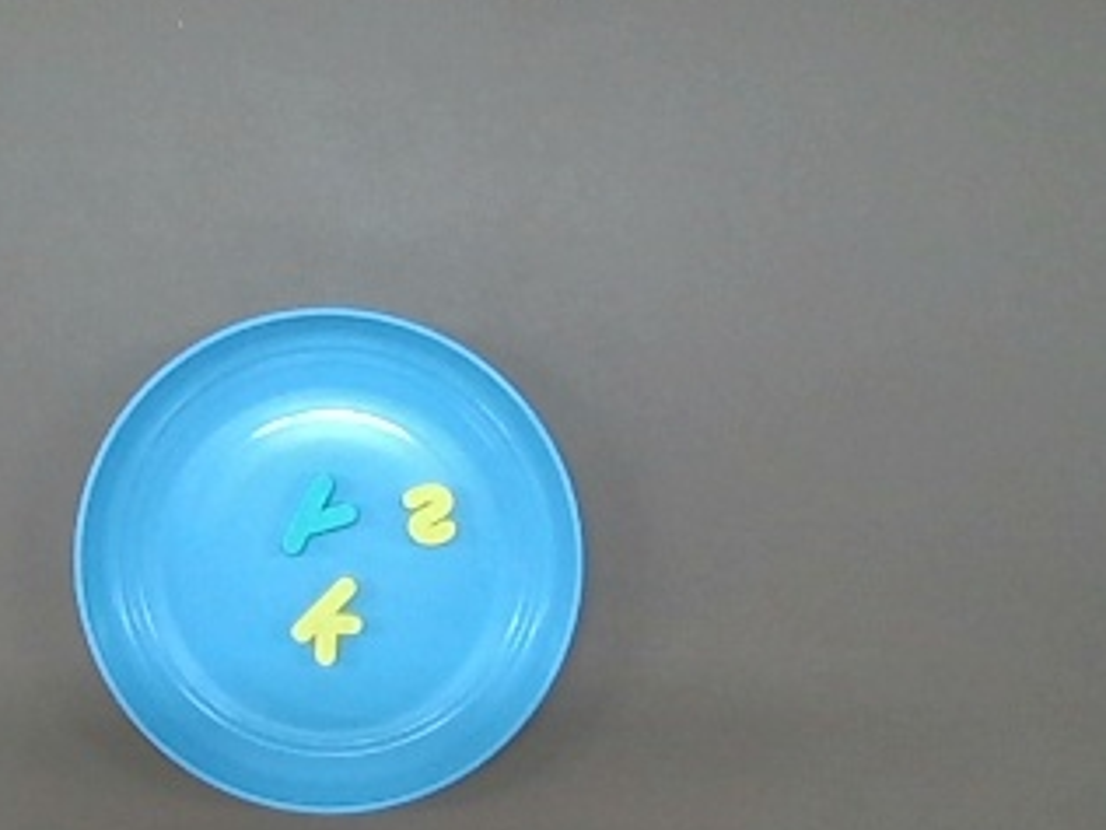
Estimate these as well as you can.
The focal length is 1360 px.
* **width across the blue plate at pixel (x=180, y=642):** 19.7 cm.
